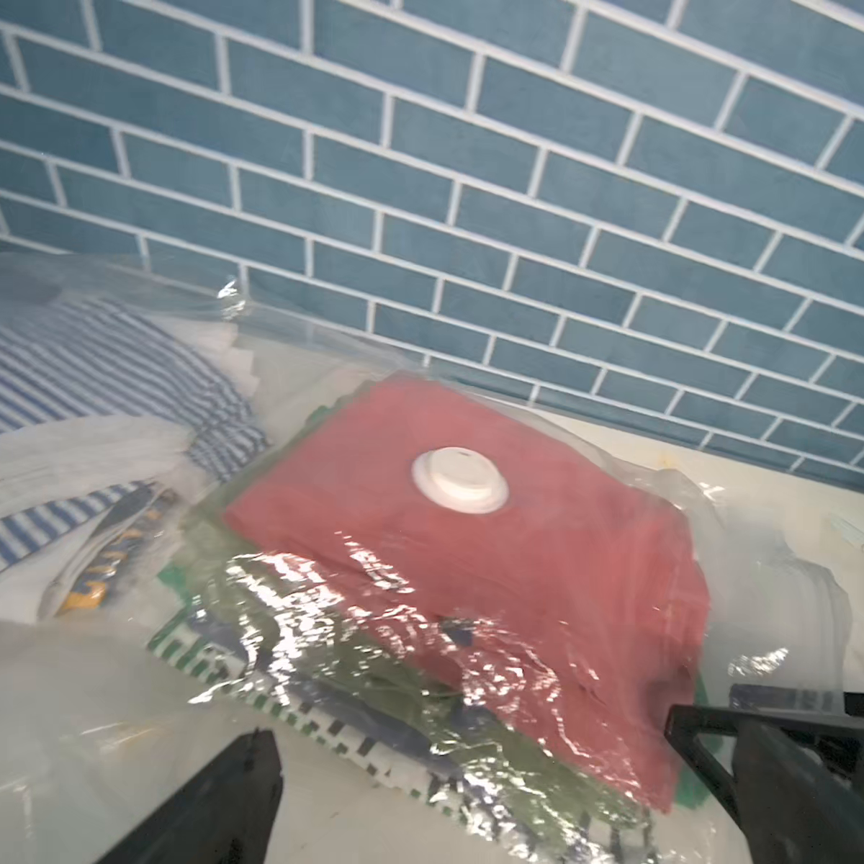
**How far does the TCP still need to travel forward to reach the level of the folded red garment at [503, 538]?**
15.0 centimeters more.

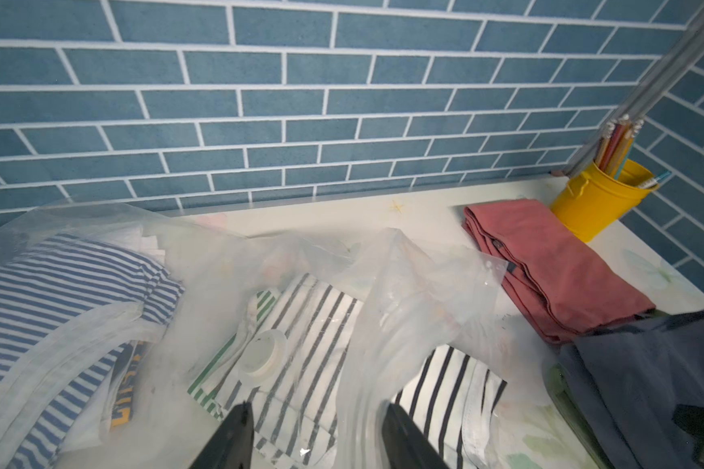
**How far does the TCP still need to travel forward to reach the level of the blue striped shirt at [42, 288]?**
19.9 centimeters more.

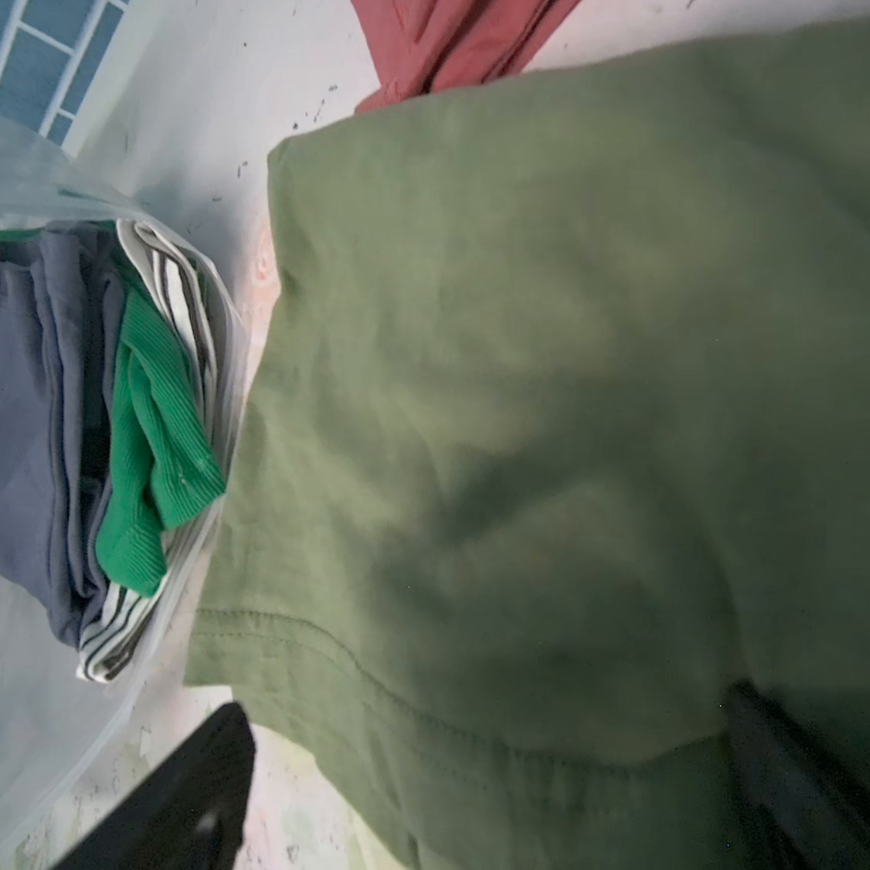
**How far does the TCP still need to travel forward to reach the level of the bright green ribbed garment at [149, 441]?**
13.7 centimeters more.

